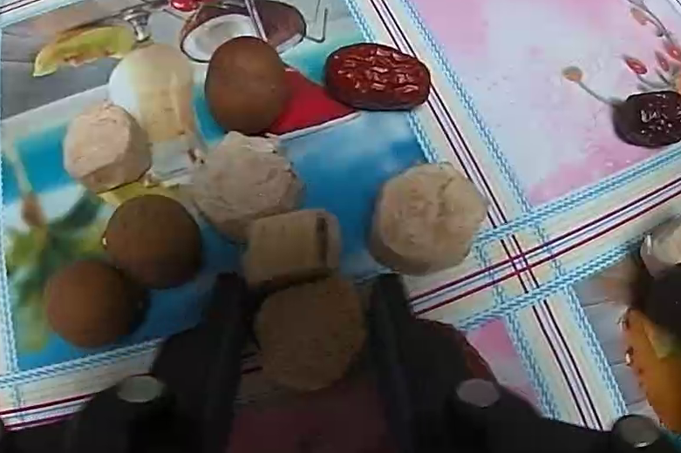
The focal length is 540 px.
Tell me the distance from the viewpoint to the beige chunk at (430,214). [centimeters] Approximately 12 cm
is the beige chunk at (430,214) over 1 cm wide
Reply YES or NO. YES
